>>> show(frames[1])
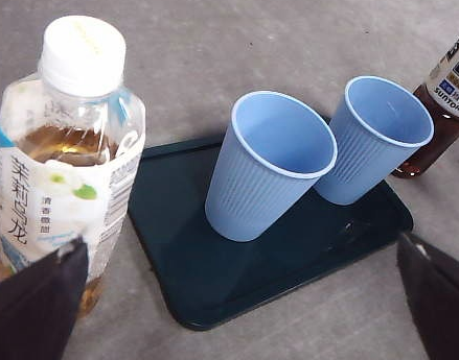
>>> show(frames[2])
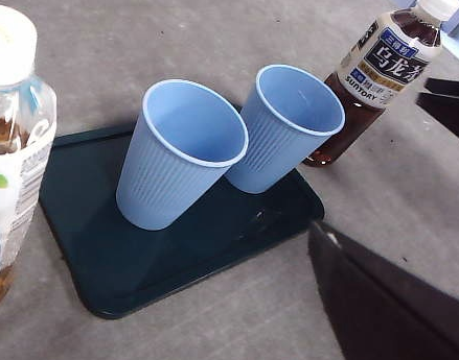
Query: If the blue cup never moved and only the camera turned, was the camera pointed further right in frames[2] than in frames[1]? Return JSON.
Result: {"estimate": "yes"}
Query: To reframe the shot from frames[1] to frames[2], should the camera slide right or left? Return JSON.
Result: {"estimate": "right"}
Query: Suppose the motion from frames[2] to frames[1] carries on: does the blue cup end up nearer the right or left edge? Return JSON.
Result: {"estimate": "right"}
